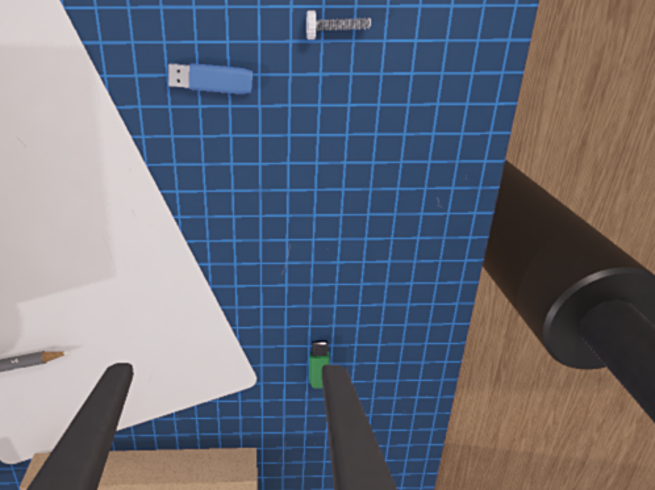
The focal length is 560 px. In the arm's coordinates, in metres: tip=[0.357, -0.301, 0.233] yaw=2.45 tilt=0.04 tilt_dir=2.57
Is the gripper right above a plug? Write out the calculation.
Plug: at (211, 78)
Going straight down, the gripper lands at: (240, 117)
Error right in the image ~ -0.016 m
Error up in the image ~ 0.024 m
Image right, in the arm's axes = (cos(yaw), sin(yaw)) = (cos(2.45), sin(2.45)) = (-0.770, 0.638)
Image up, in the arm's axes = (-sin(yaw), cos(yaw)) = (-0.638, -0.770)
Move = error right * image right + error up * image up = -0.016 * (-0.770, 0.638) + 0.024 * (-0.638, -0.770) = (-0.003, -0.029) m
New position = tip + move = (0.357, -0.301) + (-0.003, -0.029) = (0.354, -0.330) m
Distance to move = sqrt((-0.003)**2 + (-0.029)**2) = 0.029 m
Lined up (within 0.02 m)? 0.029 >= 0.02, so no
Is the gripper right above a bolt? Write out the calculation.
Bolt: at (333, 24)
Going straight down, the gripper lands at: (240, 117)
Error right in the image ~ 0.053 m
Error up in the image ~ 0.053 m
Image right, in the arm's axes = (cos(yaw), sin(yaw)) = (cos(2.45), sin(2.45)) = (-0.770, 0.638)
Image up, in the arm's axes = (-sin(yaw), cos(yaw)) = (-0.638, -0.770)
Move = error right * image right + error up * image up = 0.053 * (-0.770, 0.638) + 0.053 * (-0.638, -0.770) = (-0.075, -0.007) m
New position = tip + move = (0.357, -0.301) + (-0.075, -0.007) = (0.282, -0.308) m
Distance to move = sqrt((-0.075)**2 + (-0.007)**2) = 0.075 m
Lined up (within 0.02 m)? 0.075 >= 0.02, so no
